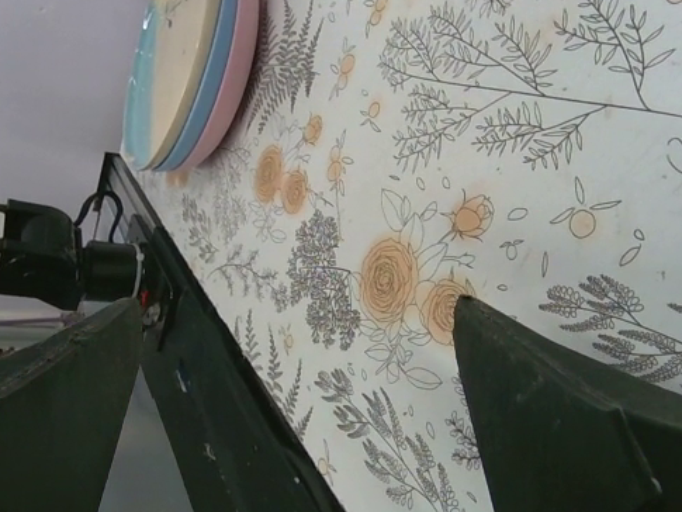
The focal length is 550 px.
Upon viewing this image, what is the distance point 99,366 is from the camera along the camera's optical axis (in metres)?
0.114

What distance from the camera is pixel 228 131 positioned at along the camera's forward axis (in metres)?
0.436

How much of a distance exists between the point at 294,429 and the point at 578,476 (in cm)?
24.3

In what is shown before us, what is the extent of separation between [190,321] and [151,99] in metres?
0.197

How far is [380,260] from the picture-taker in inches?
10.46

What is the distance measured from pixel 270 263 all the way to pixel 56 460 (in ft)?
0.857

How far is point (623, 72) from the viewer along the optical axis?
0.583ft

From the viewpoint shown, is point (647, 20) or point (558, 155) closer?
point (647, 20)

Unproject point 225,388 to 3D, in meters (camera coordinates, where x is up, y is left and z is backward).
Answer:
(-0.094, 0.082, -0.391)

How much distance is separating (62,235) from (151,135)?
0.138m

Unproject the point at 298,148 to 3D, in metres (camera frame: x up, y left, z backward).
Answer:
(0.067, 0.027, -0.341)

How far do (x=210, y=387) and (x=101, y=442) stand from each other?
0.999 feet

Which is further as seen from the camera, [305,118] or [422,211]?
[305,118]

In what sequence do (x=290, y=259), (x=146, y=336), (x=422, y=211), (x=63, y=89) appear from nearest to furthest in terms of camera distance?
(x=422, y=211) → (x=290, y=259) → (x=146, y=336) → (x=63, y=89)

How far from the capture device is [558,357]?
102 millimetres

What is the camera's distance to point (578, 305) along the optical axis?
0.599ft

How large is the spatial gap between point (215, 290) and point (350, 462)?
198 mm

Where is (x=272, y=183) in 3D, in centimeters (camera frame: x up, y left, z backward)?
(4.8, 4.6, -36.4)

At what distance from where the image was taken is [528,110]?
20.6cm

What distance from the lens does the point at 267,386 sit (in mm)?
340

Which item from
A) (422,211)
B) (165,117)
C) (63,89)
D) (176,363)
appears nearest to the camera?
(422,211)

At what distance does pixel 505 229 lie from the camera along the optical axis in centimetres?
20.9

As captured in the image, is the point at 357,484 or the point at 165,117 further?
the point at 165,117
